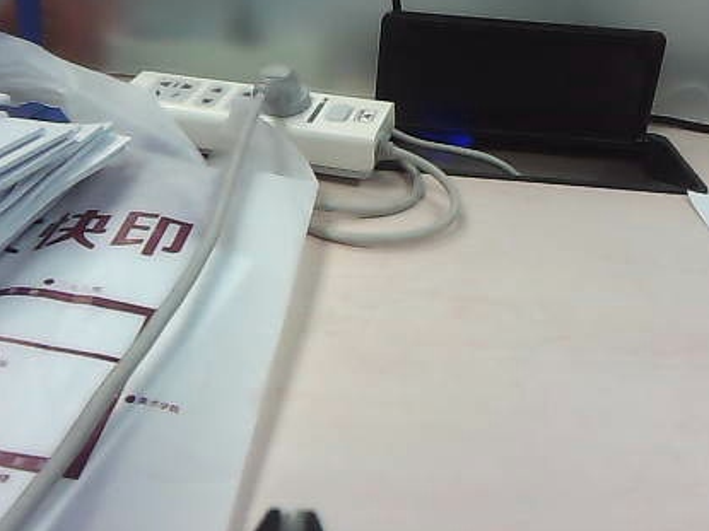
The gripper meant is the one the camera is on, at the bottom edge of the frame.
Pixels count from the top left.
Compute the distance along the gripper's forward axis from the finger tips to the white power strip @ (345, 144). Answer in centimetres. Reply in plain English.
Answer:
Close to 40.0 centimetres.
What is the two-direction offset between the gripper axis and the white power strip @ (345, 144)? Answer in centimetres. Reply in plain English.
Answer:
The gripper should go 0.8 centimetres left and 12.7 centimetres down.
